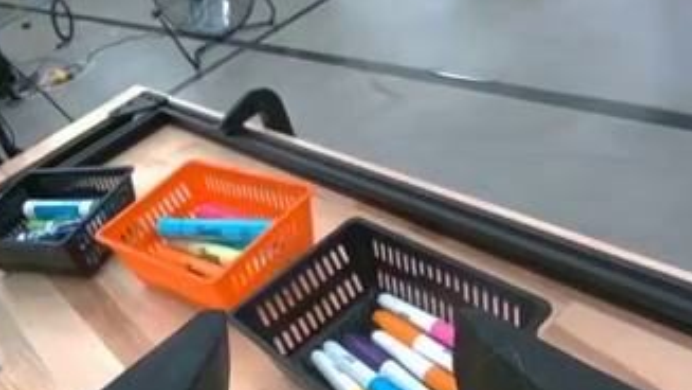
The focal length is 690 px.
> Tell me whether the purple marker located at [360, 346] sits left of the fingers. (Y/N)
N
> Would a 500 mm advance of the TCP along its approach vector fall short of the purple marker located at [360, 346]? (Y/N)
N
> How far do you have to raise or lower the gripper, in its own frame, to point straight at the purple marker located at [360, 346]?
down 169 mm
